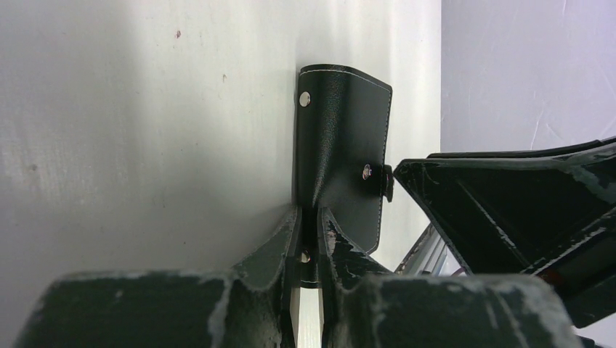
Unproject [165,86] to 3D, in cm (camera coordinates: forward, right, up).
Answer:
(9.2, -4.4, 2.6)

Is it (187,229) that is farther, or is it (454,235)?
(454,235)

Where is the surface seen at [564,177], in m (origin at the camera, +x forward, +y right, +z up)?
(0.122, 0.099, -0.001)

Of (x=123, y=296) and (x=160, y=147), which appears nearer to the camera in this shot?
(x=123, y=296)

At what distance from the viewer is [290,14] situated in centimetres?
14.4

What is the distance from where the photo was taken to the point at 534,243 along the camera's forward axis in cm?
13.1

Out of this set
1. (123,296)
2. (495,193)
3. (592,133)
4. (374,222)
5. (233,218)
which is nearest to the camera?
(123,296)

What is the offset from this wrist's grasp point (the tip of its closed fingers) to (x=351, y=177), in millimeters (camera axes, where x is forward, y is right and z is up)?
(17, 22, 17)

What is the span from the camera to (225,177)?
0.114 metres

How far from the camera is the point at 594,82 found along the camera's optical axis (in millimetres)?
449

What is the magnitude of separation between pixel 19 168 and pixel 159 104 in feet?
0.119

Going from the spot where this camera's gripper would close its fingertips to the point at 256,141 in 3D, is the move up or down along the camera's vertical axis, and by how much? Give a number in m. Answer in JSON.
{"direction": "up", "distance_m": 0.032}

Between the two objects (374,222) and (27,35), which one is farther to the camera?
(374,222)

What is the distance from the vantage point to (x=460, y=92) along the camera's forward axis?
53.8cm

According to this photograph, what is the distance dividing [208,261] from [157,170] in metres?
0.037

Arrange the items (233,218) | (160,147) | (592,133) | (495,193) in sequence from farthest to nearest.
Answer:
1. (592,133)
2. (495,193)
3. (233,218)
4. (160,147)

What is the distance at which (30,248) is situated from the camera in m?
0.067

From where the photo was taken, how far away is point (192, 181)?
10.2 cm

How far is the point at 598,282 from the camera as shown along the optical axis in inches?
4.56

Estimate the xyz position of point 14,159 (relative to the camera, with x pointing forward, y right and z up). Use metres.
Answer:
(0.064, -0.062, 0.003)

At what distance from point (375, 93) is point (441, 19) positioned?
399 mm

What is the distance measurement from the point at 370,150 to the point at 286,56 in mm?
70

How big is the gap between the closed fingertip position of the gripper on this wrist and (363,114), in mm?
61

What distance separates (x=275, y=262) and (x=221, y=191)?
0.138 ft

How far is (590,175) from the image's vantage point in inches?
4.52

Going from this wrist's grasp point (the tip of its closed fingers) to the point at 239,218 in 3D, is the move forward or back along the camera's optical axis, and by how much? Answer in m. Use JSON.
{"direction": "back", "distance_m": 0.028}

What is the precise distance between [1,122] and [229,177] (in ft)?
0.209
